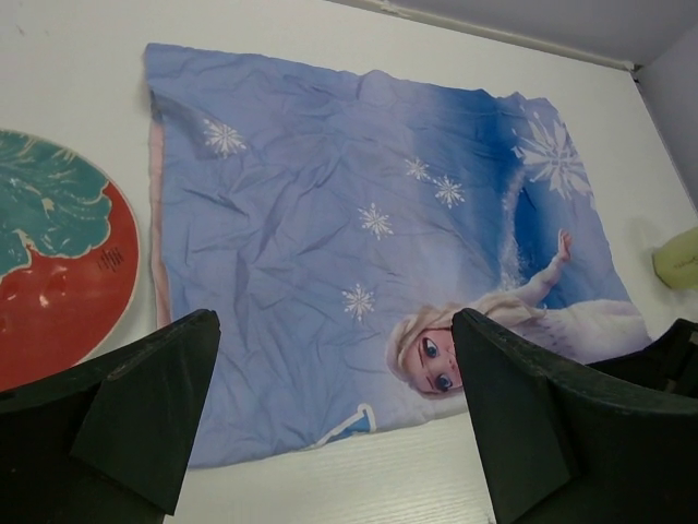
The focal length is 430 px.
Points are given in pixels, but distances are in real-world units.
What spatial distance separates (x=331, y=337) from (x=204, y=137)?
0.22 m

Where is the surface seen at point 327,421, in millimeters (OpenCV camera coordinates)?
(-20, 127, 351)

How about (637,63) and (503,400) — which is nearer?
(503,400)

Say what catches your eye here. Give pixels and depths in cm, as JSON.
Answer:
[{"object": "mat", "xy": [371, 218], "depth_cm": 44.0}]

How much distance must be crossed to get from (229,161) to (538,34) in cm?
59.5

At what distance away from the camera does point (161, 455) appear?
0.348 feet

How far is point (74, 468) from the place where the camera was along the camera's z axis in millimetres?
73

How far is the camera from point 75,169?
1.111 ft

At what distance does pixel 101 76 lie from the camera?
15.83 inches

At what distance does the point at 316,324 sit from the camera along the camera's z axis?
381mm

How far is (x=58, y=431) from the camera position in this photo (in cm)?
6.9

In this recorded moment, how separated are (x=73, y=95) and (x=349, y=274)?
301mm

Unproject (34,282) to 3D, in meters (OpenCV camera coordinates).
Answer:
(-0.234, 0.010, 0.311)

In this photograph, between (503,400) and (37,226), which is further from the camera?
(37,226)

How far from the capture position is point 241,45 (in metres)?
0.48

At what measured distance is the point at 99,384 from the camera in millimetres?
82

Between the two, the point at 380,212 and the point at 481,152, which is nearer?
the point at 380,212

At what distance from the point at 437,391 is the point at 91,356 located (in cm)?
28.9
